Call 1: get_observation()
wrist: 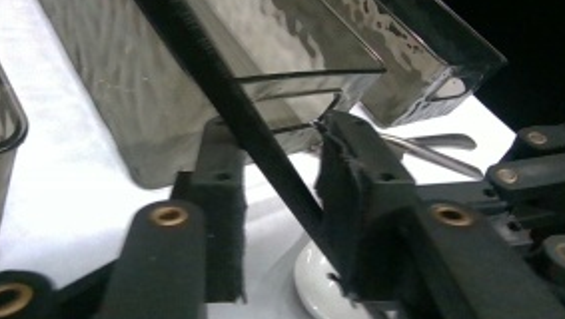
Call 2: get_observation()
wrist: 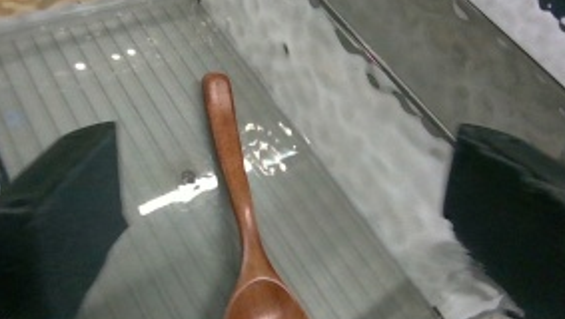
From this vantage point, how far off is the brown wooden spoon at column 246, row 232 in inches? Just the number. 7.8
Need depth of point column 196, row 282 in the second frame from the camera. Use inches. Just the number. 7.5
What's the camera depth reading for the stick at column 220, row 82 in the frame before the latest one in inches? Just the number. 3.1
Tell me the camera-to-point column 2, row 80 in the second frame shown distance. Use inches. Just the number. 8.1
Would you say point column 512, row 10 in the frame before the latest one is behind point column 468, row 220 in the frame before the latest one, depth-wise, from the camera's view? Yes
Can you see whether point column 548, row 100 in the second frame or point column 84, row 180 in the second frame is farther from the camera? point column 548, row 100 in the second frame
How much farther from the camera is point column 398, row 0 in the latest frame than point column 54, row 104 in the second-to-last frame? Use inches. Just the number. 2.1
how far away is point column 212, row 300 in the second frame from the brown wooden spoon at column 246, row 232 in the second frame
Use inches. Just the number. 1.3
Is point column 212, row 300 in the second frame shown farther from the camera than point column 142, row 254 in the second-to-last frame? Yes
